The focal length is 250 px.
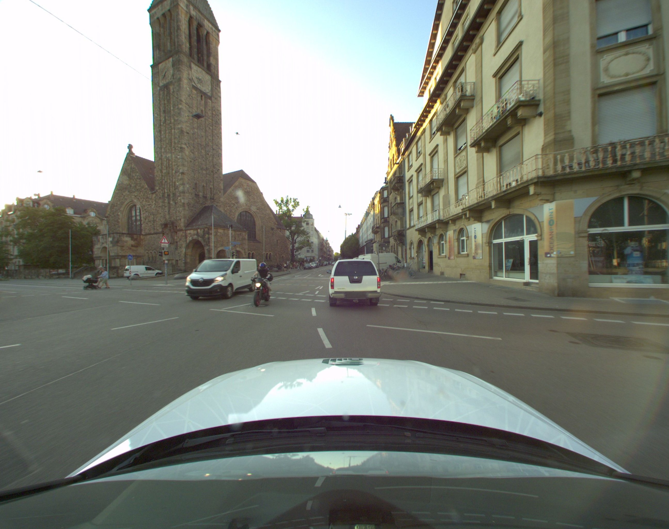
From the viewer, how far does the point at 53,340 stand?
5438 mm

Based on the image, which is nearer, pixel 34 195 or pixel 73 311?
pixel 73 311

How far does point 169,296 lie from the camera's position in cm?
1351

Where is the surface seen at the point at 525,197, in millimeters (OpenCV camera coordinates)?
(8652, -3000, 11650)

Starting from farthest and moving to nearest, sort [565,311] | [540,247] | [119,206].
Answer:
[119,206], [540,247], [565,311]

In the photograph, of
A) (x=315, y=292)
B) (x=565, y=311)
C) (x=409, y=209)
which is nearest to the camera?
(x=565, y=311)

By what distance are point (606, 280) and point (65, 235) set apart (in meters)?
65.7

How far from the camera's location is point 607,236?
11.8 m

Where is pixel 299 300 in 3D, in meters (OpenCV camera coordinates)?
(-1.74, 1.61, 10.93)

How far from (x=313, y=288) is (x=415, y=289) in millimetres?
6363

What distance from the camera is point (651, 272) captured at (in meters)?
9.47

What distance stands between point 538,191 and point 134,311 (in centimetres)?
1598

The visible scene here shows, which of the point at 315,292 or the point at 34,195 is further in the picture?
the point at 34,195

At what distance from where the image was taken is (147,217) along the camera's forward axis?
40245 millimetres

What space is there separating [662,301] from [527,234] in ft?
15.6

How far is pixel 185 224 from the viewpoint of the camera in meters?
36.9

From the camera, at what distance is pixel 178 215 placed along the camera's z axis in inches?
1451

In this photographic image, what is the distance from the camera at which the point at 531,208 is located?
1124 cm

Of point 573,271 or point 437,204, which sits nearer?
point 573,271

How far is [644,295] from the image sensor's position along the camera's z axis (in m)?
8.99

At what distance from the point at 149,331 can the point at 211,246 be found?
31.6 metres

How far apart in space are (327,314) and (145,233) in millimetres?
45553

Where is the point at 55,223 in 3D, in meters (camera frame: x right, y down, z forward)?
(-47.78, -6.55, 42.21)
